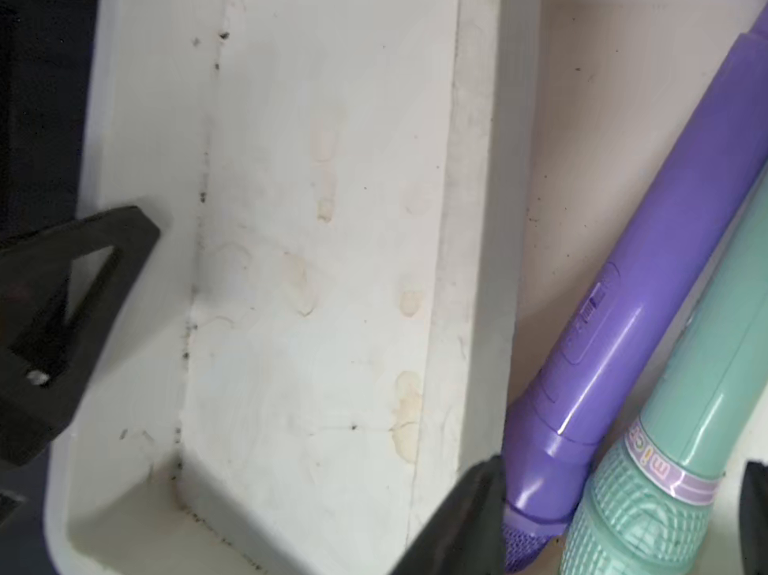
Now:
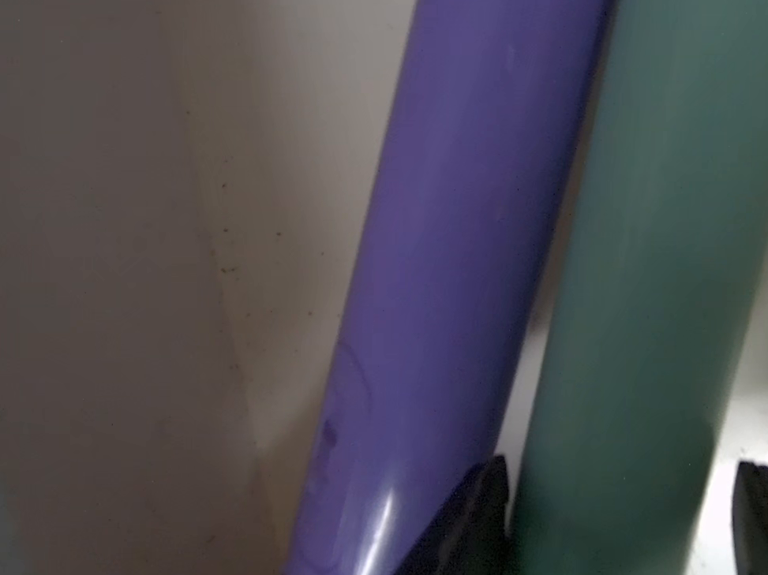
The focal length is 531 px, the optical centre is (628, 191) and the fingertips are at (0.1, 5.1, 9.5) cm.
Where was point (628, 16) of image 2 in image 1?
out of view
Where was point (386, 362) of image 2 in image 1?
[637, 279]
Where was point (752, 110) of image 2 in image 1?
out of view
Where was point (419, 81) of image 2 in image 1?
[685, 161]
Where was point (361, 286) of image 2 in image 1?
[632, 243]
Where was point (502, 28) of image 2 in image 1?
[729, 149]
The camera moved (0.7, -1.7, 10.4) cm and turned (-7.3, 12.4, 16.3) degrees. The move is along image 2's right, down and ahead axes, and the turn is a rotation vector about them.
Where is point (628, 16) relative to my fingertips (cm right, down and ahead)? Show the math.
Same point in image 1: out of view, so can't triangulate
Estimated depth ≈ 8.4 cm
Right of the camera ≈ 0.0 cm
Down from the camera ≈ -2.6 cm
Offset = (right, down, depth) − fingertips = (0.0, -2.6, 8.4) − (0.1, 5.1, 9.5) = (-0.1, -7.7, -1.1) cm
Would the fingertips close on that exact spot? no
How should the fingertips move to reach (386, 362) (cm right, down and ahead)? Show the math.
Same point in image 1: (637, 279)
Lens distortion: small
Without the rotation = (637, 279) rotated by (7.3, -12.4, -16.3) degrees = (538, 222)
Parallax in x = 538 − 386 = 152 px
Pixels from centre = 538 − 628 = -90 px
Depth = (focal length × move right − pixels from centre × move ahead) ÷ parallax = (531 × 0.7 − (-90) × 10.4) ÷ 152 = (371.7 − (-936)) ÷ 152 = 1307.7 ÷ 152 = 8.6 cm
Right of the camera ≈ -3.9 cm
Down from the camera ≈ 2.6 cm
Offset = (right, down, depth) − fingertips = (-3.9, 2.6, 8.6) − (0.1, 5.1, 9.5) = (-4.0, -2.5, -0.9) cm
Would the fingertips close on that exact spot? no
